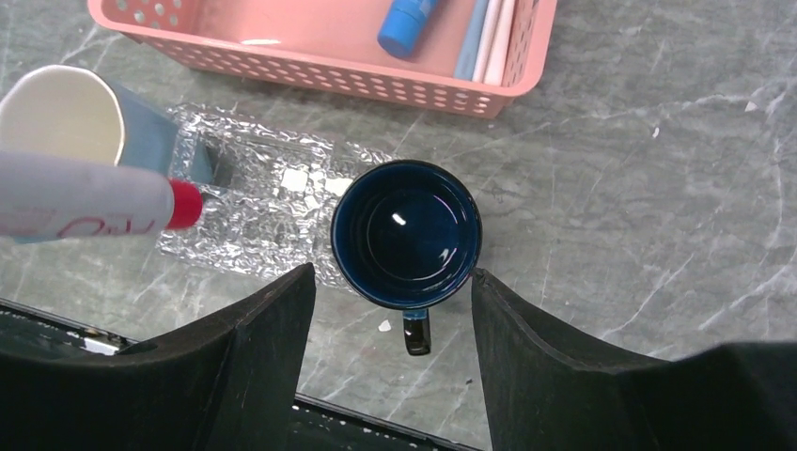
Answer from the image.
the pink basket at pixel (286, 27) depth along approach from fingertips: 0.263 meters
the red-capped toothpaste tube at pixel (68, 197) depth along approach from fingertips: 0.022 meters
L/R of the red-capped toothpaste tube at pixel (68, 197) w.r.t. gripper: Left
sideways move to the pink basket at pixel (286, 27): 0.096 meters to the left
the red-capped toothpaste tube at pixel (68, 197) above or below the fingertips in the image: Above
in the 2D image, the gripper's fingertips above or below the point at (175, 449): Above
